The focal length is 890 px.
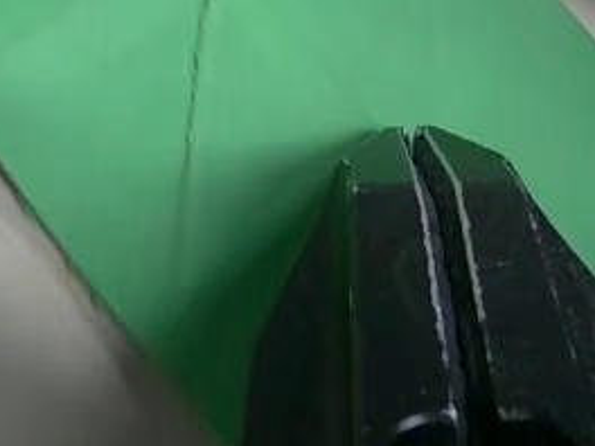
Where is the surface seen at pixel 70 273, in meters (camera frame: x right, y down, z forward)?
(-0.023, 0.005, 0.093)

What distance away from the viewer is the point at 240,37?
0.334ft

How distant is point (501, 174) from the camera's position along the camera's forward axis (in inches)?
3.07

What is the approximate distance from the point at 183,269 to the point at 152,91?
0.020 m

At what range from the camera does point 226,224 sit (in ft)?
0.316

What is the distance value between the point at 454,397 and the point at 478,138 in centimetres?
5.1

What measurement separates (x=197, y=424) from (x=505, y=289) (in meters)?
0.038

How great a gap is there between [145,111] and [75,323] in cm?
2.3

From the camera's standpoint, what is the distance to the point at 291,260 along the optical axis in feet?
0.321

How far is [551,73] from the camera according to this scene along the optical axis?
116 mm

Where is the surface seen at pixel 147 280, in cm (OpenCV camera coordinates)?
(-1.5, 0.6, 9.4)

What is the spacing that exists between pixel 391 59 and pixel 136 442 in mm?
52

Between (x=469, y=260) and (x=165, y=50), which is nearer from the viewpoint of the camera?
(x=469, y=260)

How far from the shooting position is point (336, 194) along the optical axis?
7.7 centimetres

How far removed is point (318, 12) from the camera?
10.6 cm

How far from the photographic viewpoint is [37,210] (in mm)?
93

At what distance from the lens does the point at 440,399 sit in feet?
0.203

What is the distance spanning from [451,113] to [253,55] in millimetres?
25

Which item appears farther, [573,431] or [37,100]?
[37,100]

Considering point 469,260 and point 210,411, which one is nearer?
point 469,260

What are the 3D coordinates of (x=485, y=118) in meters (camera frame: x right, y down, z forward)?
(0.023, -0.013, 0.109)
